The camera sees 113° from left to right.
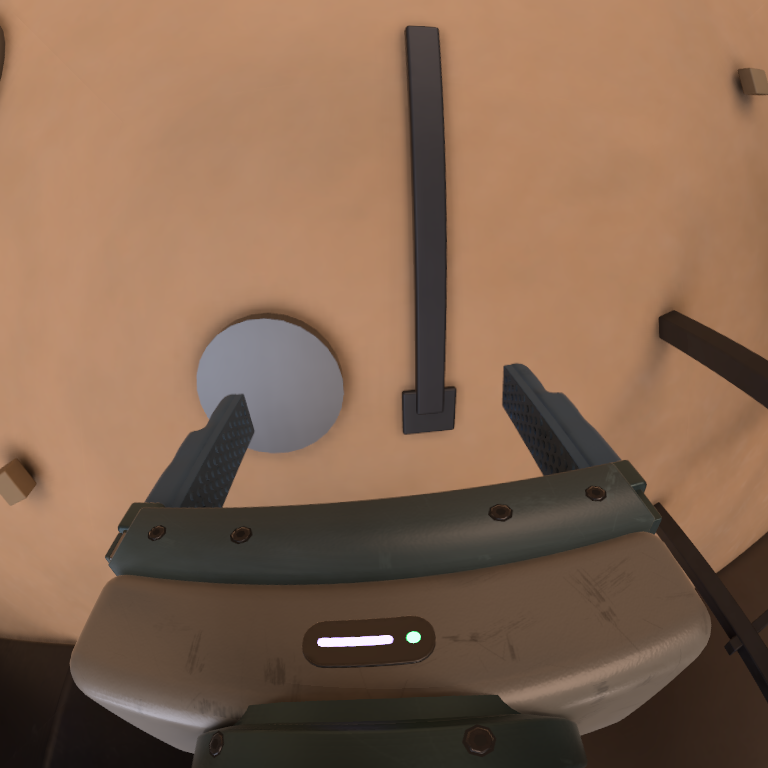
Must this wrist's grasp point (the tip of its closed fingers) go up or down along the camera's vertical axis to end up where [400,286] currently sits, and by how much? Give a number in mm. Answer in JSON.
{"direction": "up", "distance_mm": 92}

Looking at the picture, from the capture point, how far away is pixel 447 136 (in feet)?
0.903

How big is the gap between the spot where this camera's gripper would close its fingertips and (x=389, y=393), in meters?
0.215

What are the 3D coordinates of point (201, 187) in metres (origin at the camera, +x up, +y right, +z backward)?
(0.165, -0.153, -0.272)

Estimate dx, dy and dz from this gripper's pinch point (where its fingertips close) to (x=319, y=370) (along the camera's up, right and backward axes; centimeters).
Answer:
(1.9, -5.3, -17.7)

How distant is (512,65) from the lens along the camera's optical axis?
24.6 cm

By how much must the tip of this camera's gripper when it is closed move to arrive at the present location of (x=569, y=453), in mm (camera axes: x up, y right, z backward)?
(-13, 57, 63)

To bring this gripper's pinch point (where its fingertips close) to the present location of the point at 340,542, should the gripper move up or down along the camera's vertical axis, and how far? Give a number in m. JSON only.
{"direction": "down", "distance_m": 0.022}

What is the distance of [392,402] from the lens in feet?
1.259

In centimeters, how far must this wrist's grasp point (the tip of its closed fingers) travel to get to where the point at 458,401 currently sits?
24.2

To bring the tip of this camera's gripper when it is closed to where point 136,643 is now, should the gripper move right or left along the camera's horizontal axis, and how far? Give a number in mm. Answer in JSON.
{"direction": "left", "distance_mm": 36}

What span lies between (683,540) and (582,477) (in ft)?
2.036

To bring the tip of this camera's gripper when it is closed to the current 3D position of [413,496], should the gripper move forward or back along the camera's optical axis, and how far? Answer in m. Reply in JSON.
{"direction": "back", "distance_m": 0.088}

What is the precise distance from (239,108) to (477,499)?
331 millimetres

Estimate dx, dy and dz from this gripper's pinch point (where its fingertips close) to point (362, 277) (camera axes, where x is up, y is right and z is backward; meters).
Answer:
(0.098, -0.014, -0.161)

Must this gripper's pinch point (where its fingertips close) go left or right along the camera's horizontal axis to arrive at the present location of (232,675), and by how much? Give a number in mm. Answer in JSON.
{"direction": "left", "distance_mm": 18}

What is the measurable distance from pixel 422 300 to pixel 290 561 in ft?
0.947

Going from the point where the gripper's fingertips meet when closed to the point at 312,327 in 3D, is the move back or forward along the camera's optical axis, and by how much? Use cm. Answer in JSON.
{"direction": "forward", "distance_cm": 17.6}

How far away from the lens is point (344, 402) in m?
0.378

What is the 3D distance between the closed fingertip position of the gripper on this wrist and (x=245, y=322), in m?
0.197
